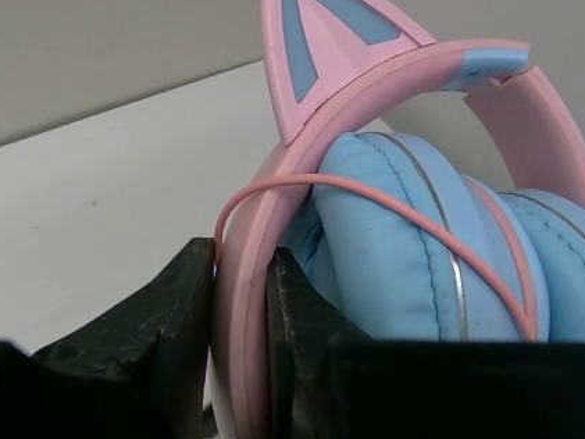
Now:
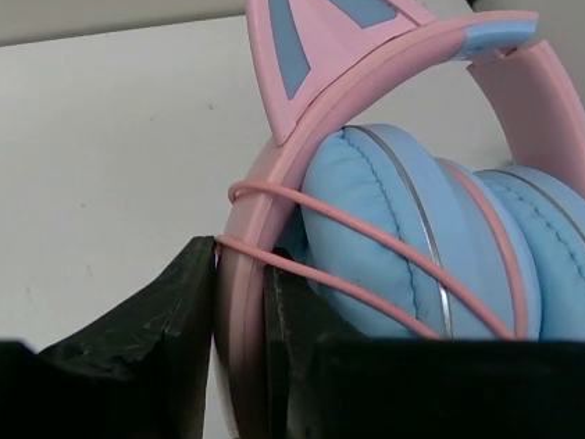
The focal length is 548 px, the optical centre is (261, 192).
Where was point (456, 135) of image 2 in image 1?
hidden
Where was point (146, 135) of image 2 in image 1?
[33, 244]
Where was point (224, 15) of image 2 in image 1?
[91, 114]
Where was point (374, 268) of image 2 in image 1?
moved
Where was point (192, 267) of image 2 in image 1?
on the gripper
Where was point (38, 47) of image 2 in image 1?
out of view
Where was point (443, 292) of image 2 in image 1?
moved
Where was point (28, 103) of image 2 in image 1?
out of view
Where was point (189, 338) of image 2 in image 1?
on the gripper
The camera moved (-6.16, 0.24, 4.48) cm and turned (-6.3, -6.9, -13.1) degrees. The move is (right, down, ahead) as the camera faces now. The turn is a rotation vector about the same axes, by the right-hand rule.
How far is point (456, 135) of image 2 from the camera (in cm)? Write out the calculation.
Match in image 1: hidden, so can't triangulate
Estimated depth ≈ 81.5 cm
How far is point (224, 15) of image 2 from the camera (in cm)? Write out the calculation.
Match in image 1: (91, 114)
Lens distortion: small
With the camera's turn undone = (91, 114) rotated by (6.3, 6.9, 13.1) degrees = (186, 25)
Parallax in x = 186 - 224 = -38 px
Pixels from centre = 186 - 261 = -75 px
Depth = (focal length · move right - pixels from centre · move ahead) / parallax = (548 · (-6.16) - (-75) · 4.48) / (-38) = (-3375.68 - (-336)) / (-38) = -3039.68 / (-38) = 80.0 cm
